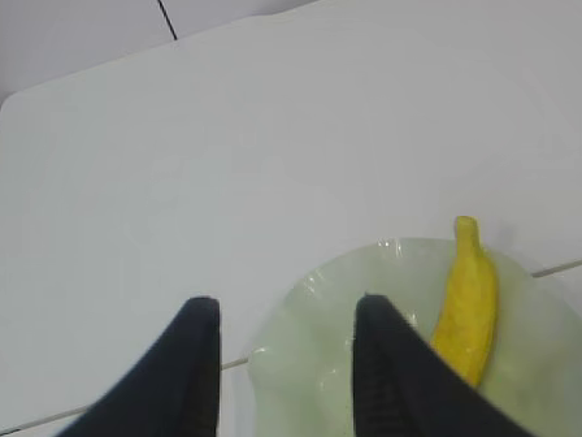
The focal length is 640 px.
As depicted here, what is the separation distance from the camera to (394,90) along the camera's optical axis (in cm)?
72.5

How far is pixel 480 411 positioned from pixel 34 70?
99.7 centimetres

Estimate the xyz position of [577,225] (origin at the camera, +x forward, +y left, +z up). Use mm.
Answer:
(531, -232, -5)

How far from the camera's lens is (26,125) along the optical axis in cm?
91.1

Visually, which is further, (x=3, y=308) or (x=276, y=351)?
(x=3, y=308)

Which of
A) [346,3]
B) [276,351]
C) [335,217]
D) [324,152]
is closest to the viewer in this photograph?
[276,351]

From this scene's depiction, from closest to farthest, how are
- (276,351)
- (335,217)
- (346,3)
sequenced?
(276,351) → (335,217) → (346,3)

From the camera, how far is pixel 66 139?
853 millimetres

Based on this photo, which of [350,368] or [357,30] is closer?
[350,368]

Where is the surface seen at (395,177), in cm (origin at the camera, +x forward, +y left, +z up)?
(62.6, -10.2, 4.0)

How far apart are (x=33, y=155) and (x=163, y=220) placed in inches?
11.14

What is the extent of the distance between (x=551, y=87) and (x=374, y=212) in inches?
9.18

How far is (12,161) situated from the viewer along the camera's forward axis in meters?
0.852

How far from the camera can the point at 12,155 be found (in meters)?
0.863

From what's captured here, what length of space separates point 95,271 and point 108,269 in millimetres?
16

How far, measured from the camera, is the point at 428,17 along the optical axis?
815 mm

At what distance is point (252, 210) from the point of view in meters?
0.651

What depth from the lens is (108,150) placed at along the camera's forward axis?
2.644 ft

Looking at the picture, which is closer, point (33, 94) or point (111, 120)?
point (111, 120)

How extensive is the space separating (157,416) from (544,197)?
21.11 inches

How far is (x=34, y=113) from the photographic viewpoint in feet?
3.052

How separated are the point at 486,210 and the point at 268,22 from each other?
50.2 centimetres

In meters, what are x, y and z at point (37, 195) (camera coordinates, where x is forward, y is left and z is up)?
(0.778, 0.311, 0.028)
